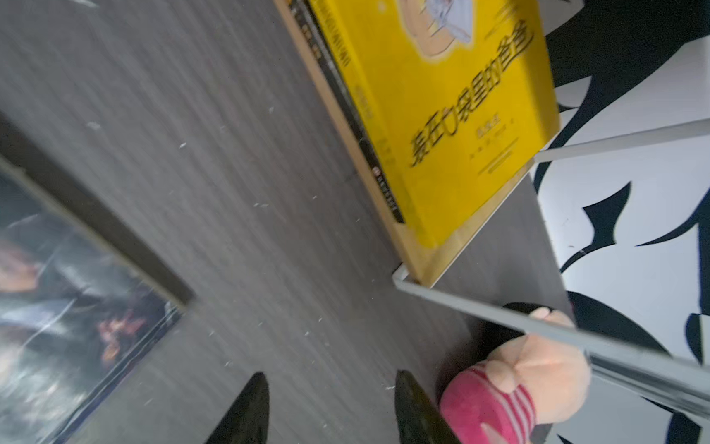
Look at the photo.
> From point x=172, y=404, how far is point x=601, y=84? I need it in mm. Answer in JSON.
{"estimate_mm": 482}
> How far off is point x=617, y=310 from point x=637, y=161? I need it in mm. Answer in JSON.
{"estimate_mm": 257}
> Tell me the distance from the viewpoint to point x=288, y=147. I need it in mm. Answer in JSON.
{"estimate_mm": 202}
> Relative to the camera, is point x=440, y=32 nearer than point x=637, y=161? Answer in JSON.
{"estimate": true}
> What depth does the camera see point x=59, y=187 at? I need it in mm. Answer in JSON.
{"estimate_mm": 135}
